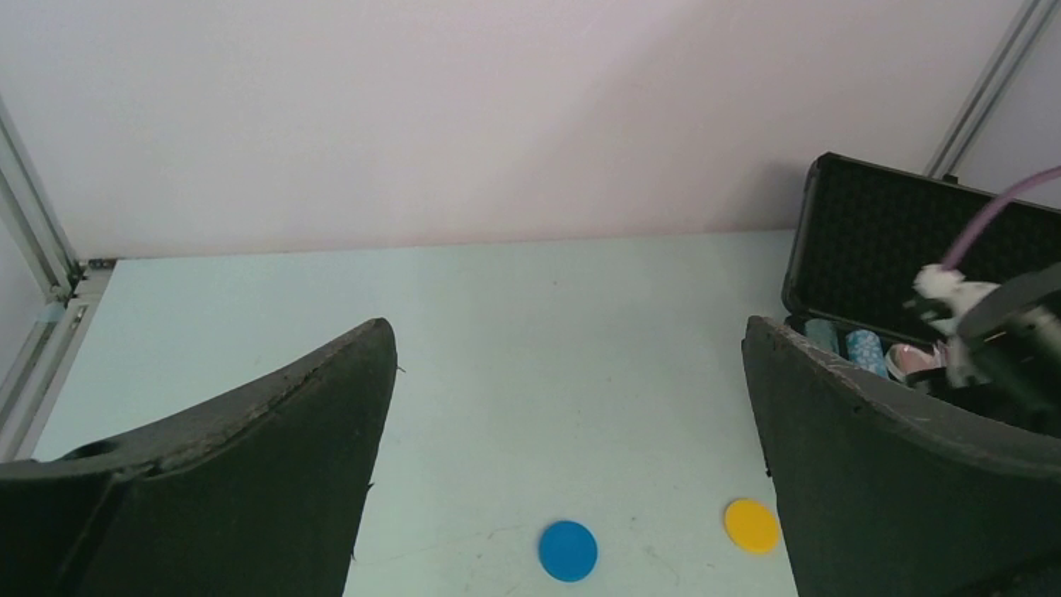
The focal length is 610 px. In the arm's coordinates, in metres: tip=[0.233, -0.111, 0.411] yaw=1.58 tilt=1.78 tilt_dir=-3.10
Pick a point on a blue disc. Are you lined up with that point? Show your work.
Blue disc: at (565, 543)
Spot straight below the gripper: below the image
Offset right in the image ≈ 0.053 m
Offset up in the image ≈ 0.149 m
Image right, in the arm's axes = (cos(yaw), sin(yaw)) = (cos(1.58), sin(1.58)) = (-0.009, 1.000)
Image up, in the arm's axes = (-sin(yaw), cos(yaw)) = (-1.000, -0.009)
Move = offset right · image right + offset up · image up = 0.053 · (-0.009, 1.000) + 0.149 · (-1.000, -0.009) = (-0.149, 0.052) m
Goal = tip + move = (0.233, -0.111) + (-0.149, 0.052) = (0.084, -0.059) m
Distance to move = √((-0.149)² + 0.052²) = 0.158 m
Lined up (within 0.02 m)? 0.158 ≥ 0.02, so no
